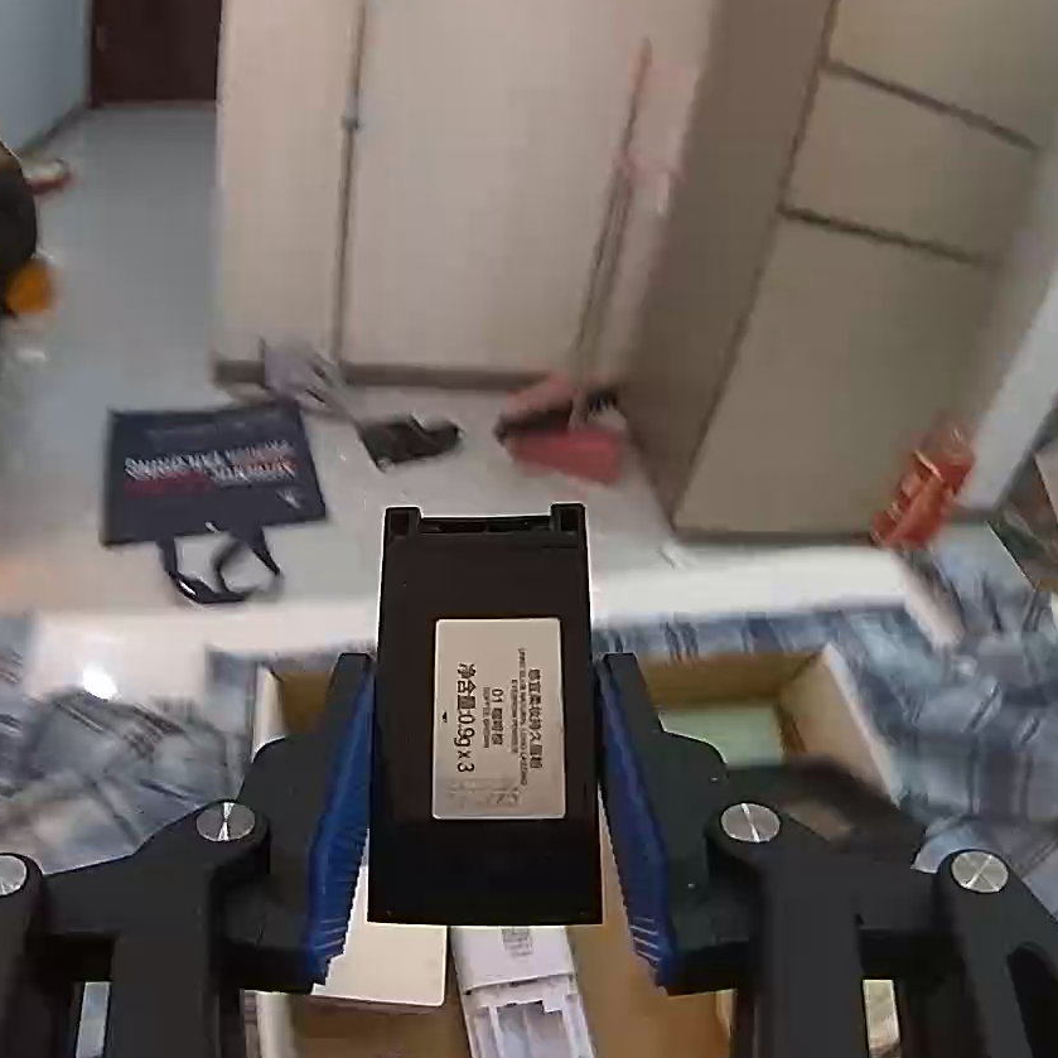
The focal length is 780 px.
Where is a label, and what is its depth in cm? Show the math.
Position in the image: (497, 679)
Edge pixels: (435, 718), (561, 718)
Apparent size = 561 - 435 = 126 px
Real size ≈ 1.9 cm
Distance from the camera = focal length · real size / apparent size = 780 · 1.9 / 126 = 11.8 cm
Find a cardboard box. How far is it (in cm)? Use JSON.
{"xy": [658, 1043], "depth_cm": 21.4}
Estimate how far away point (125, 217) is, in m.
2.370
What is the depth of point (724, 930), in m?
0.066
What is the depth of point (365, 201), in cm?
147.4
